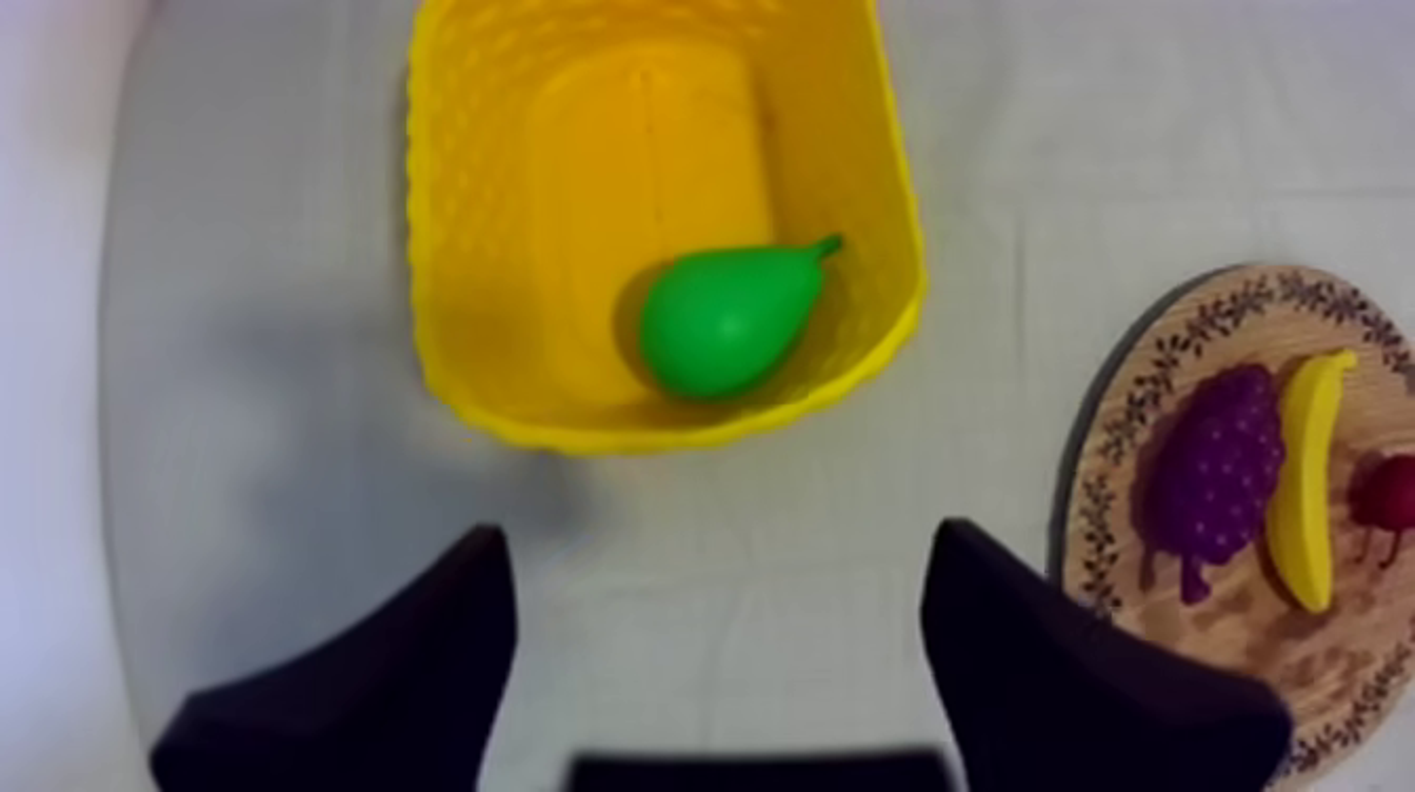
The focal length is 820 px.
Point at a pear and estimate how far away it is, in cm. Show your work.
Position in the image: (727, 319)
Endpoints: (638, 333), (810, 315)
Apparent size = √((810 − 638)² + (333 − 315)²) = 173 px
Actual size ≈ 7.4 cm
Depth = focal length × actual size ÷ apparent size = 820 × 7.4 ÷ 173 = 35.1 cm
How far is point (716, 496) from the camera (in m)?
0.397
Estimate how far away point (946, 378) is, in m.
0.403
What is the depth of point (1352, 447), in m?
0.390
